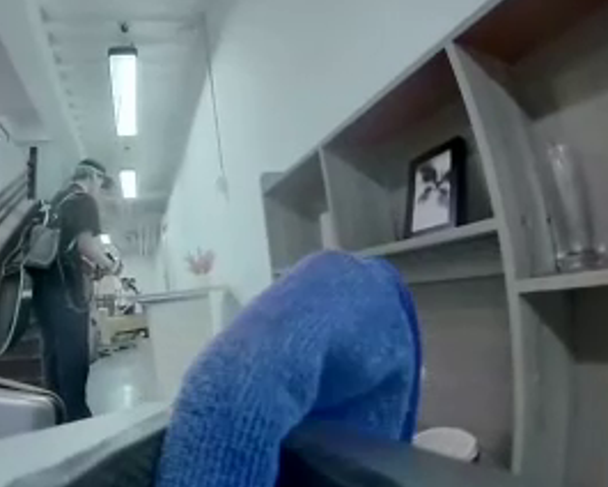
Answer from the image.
* **cloth (x, y):** (262, 455)
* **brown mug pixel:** not found
